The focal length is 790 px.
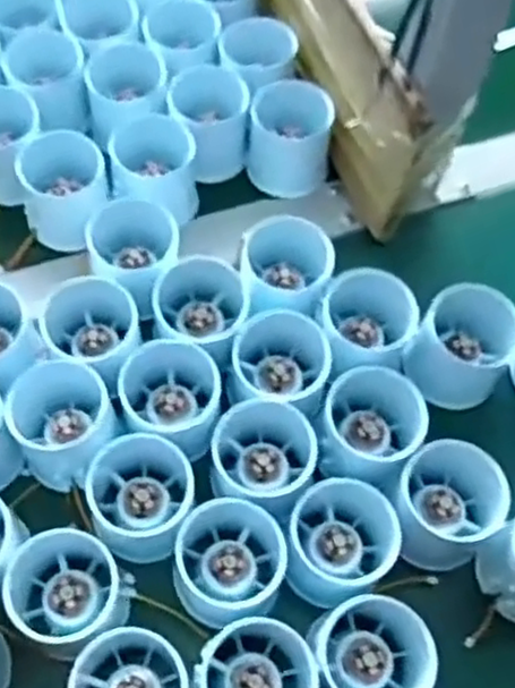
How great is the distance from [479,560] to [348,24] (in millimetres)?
319

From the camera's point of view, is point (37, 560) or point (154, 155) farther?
point (154, 155)

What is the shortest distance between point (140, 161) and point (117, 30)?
0.12 metres

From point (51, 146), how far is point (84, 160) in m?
0.02

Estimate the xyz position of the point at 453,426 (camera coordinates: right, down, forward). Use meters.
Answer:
(0.118, 0.050, 0.480)

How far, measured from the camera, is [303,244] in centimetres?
47.0

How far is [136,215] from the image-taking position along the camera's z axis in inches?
18.80

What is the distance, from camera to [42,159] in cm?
48.6

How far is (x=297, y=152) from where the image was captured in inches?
20.75

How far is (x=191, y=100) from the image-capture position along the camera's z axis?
0.52m

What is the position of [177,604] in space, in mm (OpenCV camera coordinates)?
(-42, 135, 400)

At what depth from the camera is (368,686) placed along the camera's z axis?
368mm

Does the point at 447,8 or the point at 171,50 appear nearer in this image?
the point at 447,8

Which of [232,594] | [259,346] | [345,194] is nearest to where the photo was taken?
[232,594]

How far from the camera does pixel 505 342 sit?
0.45m

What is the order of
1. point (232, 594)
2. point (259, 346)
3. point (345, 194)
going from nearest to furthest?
point (232, 594) → point (259, 346) → point (345, 194)

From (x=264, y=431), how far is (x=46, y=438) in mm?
118

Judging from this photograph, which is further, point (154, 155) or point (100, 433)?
point (154, 155)

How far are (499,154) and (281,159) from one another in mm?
167

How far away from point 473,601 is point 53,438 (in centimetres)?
23.9

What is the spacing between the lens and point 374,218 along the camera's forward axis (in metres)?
0.51

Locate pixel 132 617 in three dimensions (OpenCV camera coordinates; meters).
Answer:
(-0.064, 0.140, 0.395)

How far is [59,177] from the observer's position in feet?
1.61
